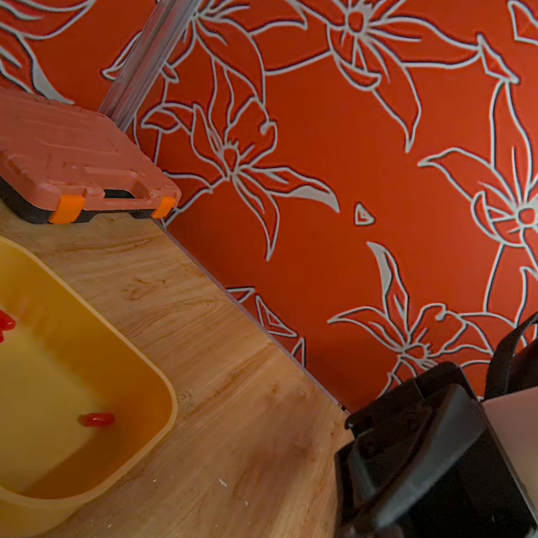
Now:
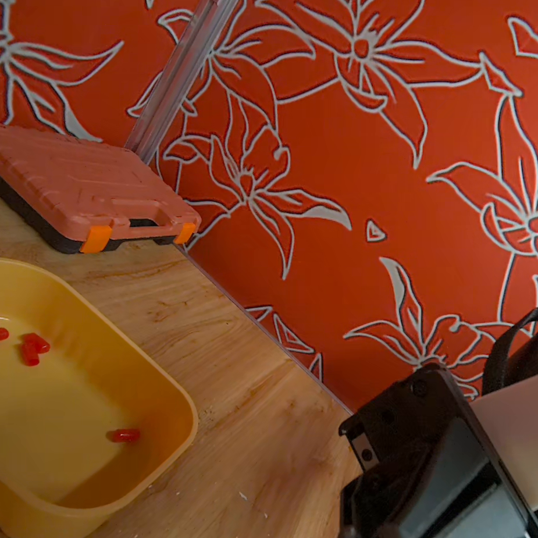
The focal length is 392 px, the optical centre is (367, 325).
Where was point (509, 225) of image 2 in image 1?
[499, 215]
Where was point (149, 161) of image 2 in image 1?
[125, 128]
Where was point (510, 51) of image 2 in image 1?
[509, 35]
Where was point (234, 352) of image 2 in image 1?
[214, 334]
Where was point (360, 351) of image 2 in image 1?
[344, 336]
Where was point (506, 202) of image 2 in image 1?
[498, 192]
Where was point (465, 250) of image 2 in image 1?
[454, 239]
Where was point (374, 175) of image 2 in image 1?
[365, 157]
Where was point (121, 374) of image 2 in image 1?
[94, 355]
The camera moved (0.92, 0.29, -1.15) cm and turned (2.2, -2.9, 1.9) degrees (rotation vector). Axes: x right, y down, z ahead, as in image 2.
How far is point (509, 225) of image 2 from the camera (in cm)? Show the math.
In image 1: (499, 215)
Lens distortion: small, but non-square pixels can throw off triangulation
Depth by eye ≈ 68.1 cm
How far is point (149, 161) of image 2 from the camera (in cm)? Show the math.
In image 1: (125, 128)
Lens distortion: small, but non-square pixels can throw off triangulation
Depth by eye ≈ 78.2 cm
